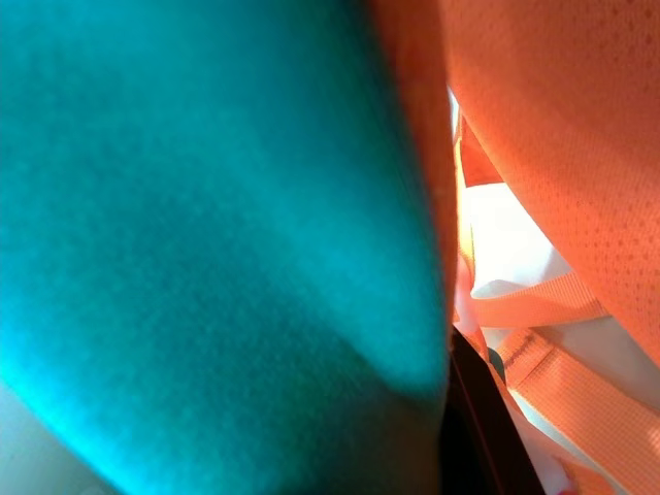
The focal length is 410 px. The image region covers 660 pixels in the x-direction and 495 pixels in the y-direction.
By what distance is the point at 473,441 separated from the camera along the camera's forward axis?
60 mm

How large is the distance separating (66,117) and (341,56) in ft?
0.115

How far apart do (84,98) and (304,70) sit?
0.027 metres

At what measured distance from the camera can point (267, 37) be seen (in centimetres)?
5.1

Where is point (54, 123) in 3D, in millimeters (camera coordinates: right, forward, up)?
(-32, 47, 14)

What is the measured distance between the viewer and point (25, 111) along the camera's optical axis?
46 mm

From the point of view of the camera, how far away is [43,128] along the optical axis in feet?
0.153

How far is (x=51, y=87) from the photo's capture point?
4.6cm

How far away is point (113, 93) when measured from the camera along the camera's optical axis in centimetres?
4.9

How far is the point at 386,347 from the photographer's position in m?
0.062

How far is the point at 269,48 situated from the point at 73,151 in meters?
0.027

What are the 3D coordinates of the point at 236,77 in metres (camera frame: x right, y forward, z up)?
(-0.011, 0.052, 0.022)

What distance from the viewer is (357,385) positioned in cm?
6.0

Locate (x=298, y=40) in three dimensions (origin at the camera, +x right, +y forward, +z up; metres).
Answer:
(-0.003, 0.052, 0.027)

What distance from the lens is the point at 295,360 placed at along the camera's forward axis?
0.189ft
